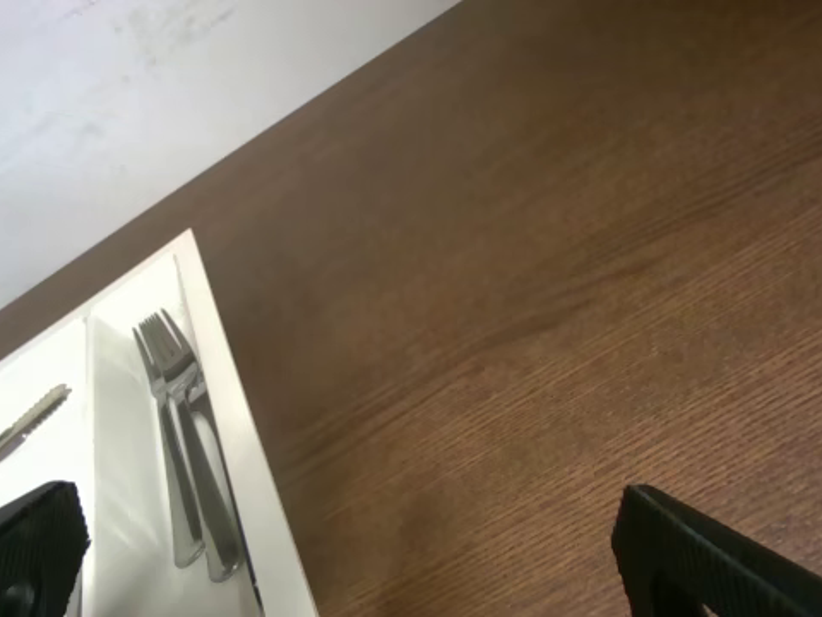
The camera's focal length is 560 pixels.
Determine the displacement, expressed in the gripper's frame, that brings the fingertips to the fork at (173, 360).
10.9cm left, then 10.7cm down, then 23.5cm forward.
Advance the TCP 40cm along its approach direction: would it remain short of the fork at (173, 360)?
No.
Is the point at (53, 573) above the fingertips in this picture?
No.
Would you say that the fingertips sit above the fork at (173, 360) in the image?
No.
